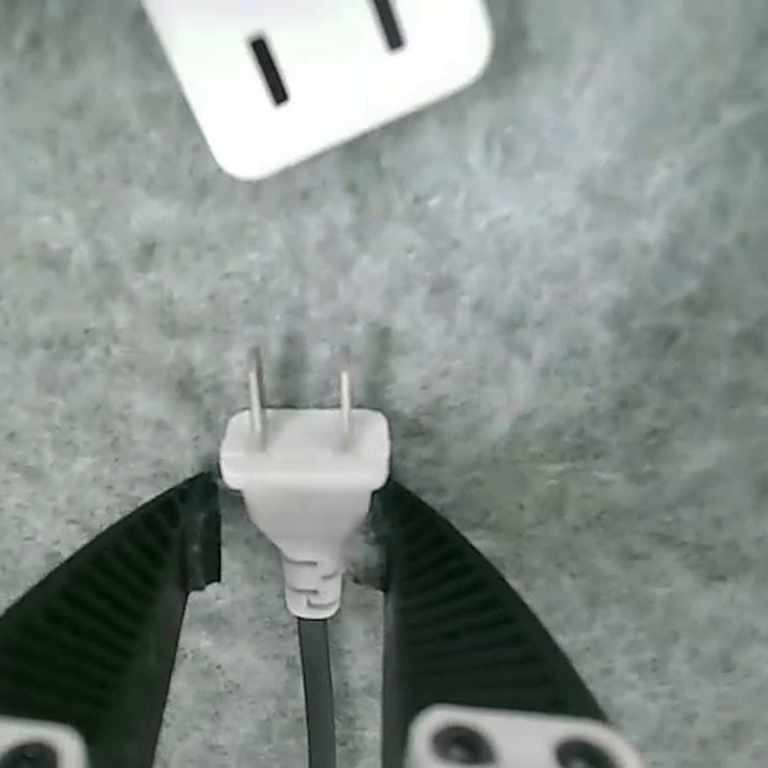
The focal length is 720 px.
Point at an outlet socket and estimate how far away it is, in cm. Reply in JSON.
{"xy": [314, 55], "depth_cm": 6.9}
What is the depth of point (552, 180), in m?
0.092
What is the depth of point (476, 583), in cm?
9.7
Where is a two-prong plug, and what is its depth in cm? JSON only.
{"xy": [306, 456], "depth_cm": 10.4}
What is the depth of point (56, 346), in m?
0.109
